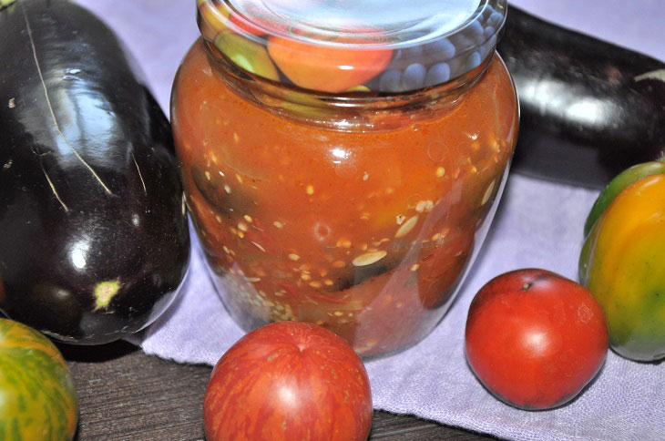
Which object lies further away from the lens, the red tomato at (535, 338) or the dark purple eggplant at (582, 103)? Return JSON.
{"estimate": "dark purple eggplant"}

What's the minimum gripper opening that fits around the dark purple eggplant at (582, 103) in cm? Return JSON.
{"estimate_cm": 6.0}

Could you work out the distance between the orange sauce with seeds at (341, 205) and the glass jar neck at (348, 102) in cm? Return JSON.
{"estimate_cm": 2.8}

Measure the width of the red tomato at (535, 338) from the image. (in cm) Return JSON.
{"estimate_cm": 4.1}

